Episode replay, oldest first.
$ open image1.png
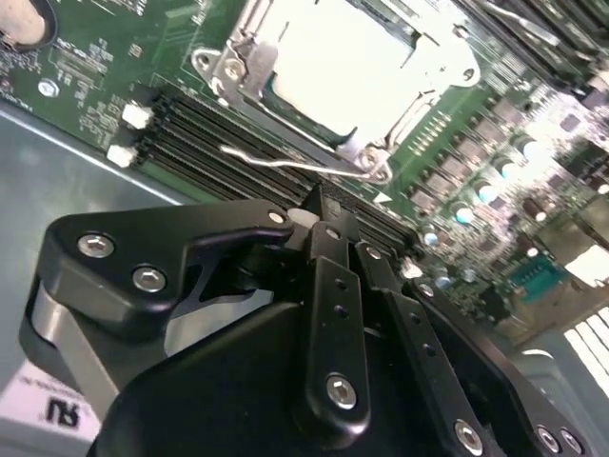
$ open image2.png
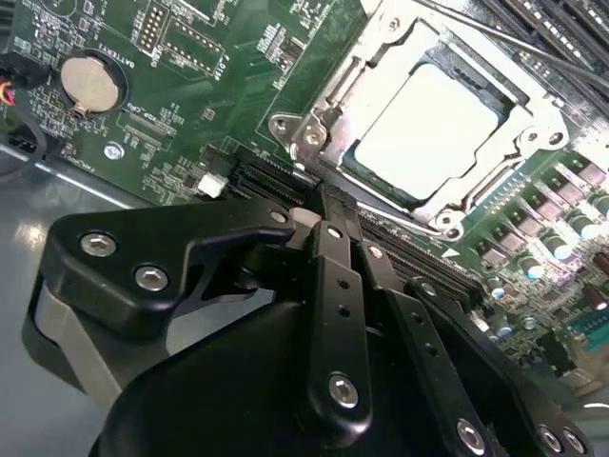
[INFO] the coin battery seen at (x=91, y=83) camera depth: 14 centimetres
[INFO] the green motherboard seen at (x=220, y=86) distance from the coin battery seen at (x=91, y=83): 5 centimetres
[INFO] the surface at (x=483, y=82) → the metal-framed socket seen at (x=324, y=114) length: 6 centimetres
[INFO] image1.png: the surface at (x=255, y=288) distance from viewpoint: 11 centimetres
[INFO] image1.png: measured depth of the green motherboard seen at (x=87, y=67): 16 centimetres
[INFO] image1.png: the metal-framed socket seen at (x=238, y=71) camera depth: 15 centimetres
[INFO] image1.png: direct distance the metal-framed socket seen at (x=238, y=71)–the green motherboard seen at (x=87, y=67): 7 centimetres
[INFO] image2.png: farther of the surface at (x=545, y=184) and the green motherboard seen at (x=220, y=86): the surface at (x=545, y=184)
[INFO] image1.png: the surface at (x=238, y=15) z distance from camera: 15 centimetres
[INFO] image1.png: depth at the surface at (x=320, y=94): 16 centimetres
